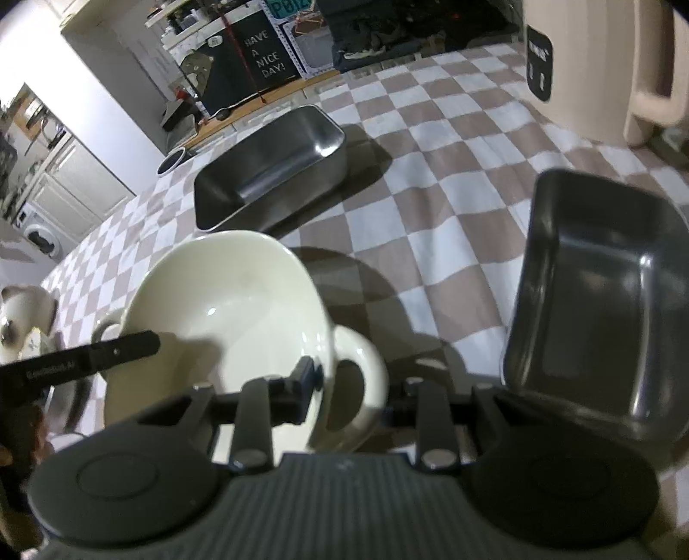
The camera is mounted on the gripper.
What's the camera's distance to pixel (367, 330) (mm)? Roughly is fine. Say it as you would aloud.
One hundred eighty-nine millimetres.

Camera-wise, pixel (184, 140) or pixel (448, 121), which is closer?
Pixel (448, 121).

At what distance from the camera does pixel (150, 134) appear (mm)? Roughly is fine. Say it as you would aloud.
One thousand six hundred seventeen millimetres.

